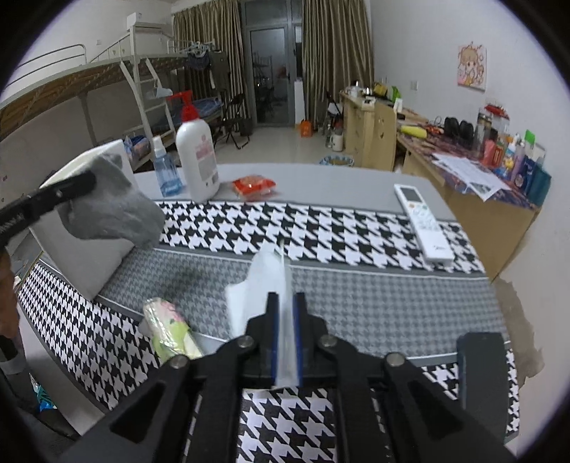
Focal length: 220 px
[request] Which is the far one, the white tissue at (264, 285) or the point at (431, 389)?
[reply] The white tissue at (264, 285).
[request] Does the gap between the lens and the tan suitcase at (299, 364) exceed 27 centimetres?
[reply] I can't see the tan suitcase here.
